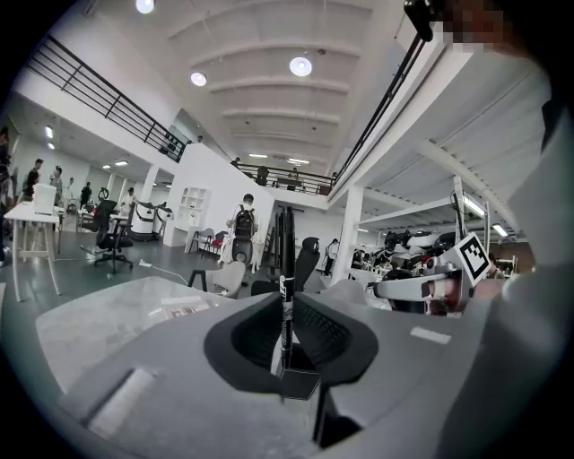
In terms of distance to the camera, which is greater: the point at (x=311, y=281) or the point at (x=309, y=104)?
the point at (x=309, y=104)
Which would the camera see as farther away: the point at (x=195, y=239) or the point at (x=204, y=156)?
the point at (x=204, y=156)
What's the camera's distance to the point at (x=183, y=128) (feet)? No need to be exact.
15ft
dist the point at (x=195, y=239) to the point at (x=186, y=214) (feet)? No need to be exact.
3ft
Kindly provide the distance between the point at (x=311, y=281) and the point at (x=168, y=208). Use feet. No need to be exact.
17ft
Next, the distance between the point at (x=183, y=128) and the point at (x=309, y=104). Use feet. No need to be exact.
19ft
